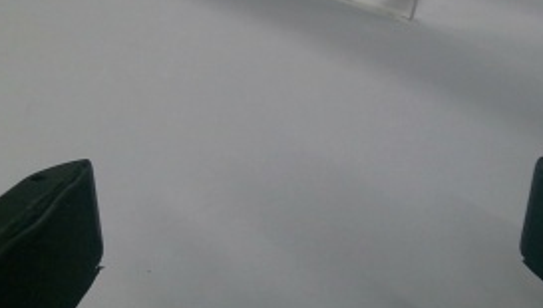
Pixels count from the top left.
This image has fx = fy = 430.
How much more depth does the spot at 2,54 have than the spot at 36,112?
3.3 centimeters.
How much more depth does the spot at 16,22 have than the spot at 106,177?
8.4 centimeters.
How much more depth does the spot at 90,54 have than the spot at 114,195?
6.2 centimeters.
For the log: distance between the spot at 114,195 and the spot at 187,213?
3.0 centimeters.
depth from camera for the spot at 187,213
15.0 centimeters.
